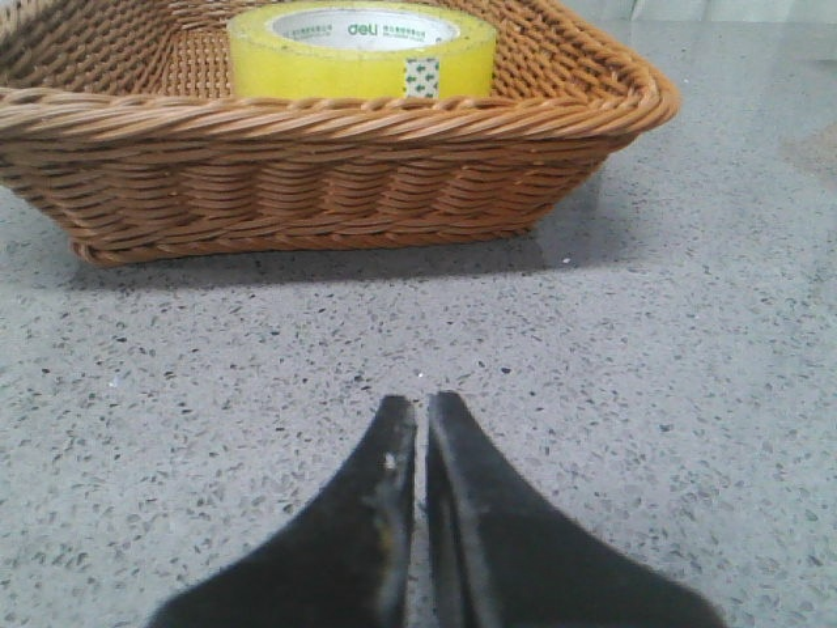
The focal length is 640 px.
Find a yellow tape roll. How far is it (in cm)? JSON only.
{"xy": [362, 52], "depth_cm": 22.9}
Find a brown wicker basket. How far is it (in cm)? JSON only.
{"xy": [327, 157], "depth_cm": 19.1}
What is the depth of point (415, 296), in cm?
22.4
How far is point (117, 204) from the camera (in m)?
0.201
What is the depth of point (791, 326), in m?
0.222
